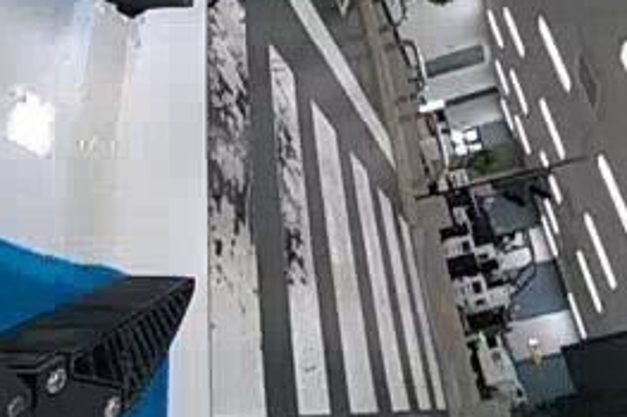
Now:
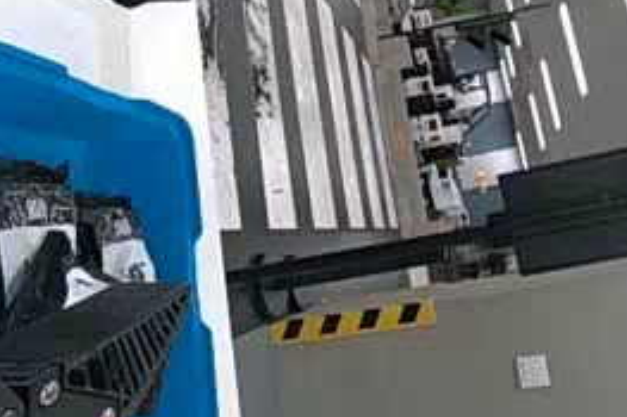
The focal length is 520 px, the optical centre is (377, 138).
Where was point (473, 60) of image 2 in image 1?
[513, 218]
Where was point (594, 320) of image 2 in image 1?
out of view
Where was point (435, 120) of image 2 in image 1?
[478, 282]
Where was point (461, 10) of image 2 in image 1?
[496, 169]
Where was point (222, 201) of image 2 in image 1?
[246, 382]
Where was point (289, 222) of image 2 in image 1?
[322, 406]
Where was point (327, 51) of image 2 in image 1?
[363, 212]
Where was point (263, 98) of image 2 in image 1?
[295, 263]
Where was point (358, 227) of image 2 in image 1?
[402, 410]
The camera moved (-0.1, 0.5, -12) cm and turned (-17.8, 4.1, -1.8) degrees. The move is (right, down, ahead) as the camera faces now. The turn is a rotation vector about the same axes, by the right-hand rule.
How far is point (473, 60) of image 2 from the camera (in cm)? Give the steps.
Same point in image 1: (513, 218)
Lens distortion: small
Without the rotation = (513, 218) rotated by (17.8, -4.1, 1.8) degrees = (474, 59)
Parallax in x = 474 - 473 = 1 px, too small to triangulate
Depth by eye: about 827.3 cm
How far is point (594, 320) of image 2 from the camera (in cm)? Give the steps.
Same point in image 1: out of view, so can't triangulate
Depth by eye: about 220.2 cm
